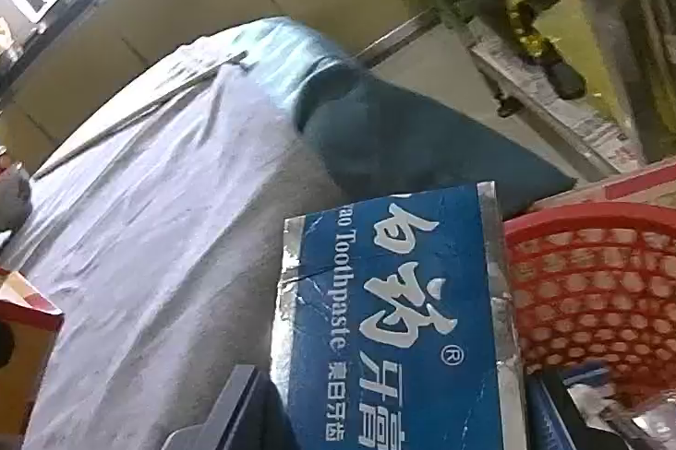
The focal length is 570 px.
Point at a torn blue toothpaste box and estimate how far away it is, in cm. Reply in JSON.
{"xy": [397, 441], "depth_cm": 10.6}
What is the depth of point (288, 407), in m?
0.114
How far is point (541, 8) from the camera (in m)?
0.770
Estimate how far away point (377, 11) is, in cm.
167.7
